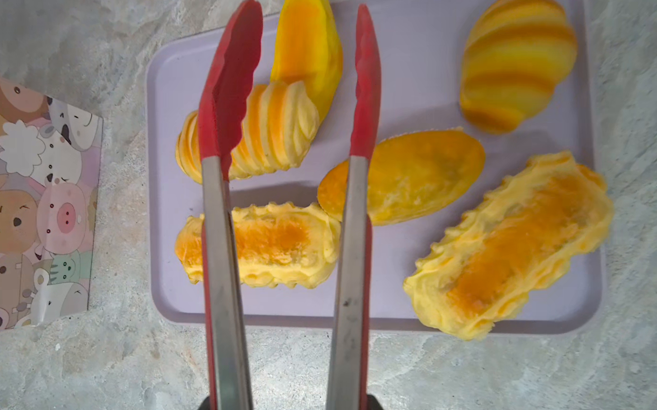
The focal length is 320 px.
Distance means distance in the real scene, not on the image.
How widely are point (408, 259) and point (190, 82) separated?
27.0cm

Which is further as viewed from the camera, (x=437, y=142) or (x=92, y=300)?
(x=92, y=300)

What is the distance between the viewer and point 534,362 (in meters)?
0.257

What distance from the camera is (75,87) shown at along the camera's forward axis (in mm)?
354

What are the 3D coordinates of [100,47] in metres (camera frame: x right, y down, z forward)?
(-0.265, -0.171, 0.354)

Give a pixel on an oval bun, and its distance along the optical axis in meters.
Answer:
[416,177], 0.232 meters

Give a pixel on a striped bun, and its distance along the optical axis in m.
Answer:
(514, 64), 0.239 m

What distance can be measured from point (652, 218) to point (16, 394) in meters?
0.649

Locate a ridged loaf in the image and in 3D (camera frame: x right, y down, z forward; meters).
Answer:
(278, 132), at (-0.038, -0.047, 0.231)

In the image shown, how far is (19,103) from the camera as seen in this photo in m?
0.255

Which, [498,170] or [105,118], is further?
[105,118]

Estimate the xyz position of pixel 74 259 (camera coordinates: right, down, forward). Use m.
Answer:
(-0.271, 0.054, 0.305)

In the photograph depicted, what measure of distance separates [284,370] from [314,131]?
202 millimetres

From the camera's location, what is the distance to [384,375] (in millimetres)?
271

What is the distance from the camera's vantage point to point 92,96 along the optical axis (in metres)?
0.349

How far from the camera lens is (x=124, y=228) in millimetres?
326

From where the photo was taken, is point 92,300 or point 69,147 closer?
point 69,147

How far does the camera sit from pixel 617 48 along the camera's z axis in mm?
274

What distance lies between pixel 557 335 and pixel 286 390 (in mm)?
219

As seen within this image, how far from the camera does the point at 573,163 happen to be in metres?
0.235

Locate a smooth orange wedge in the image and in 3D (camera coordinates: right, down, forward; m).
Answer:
(307,43), at (-0.019, -0.119, 0.264)
